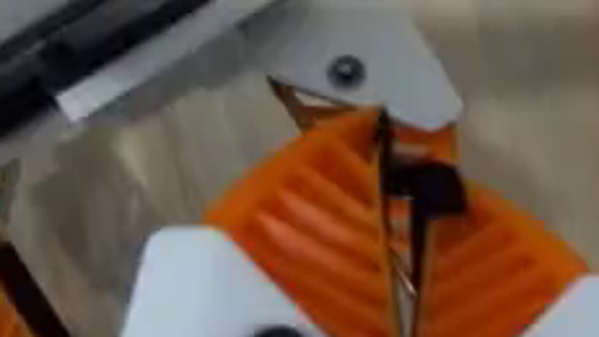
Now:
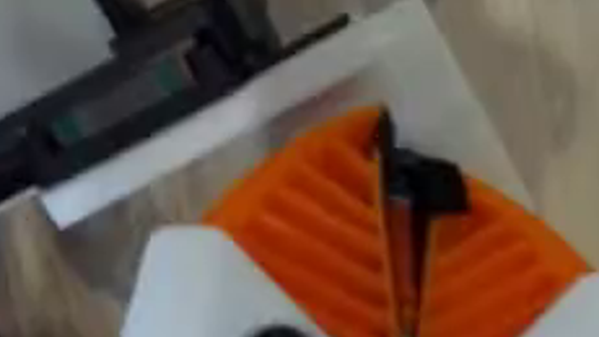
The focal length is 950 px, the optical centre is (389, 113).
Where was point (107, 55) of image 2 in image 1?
out of view
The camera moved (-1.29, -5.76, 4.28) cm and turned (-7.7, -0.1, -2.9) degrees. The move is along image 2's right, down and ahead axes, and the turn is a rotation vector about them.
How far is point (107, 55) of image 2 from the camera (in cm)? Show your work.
In image 1: out of view, so can't triangulate
Depth ≈ 18.7 cm
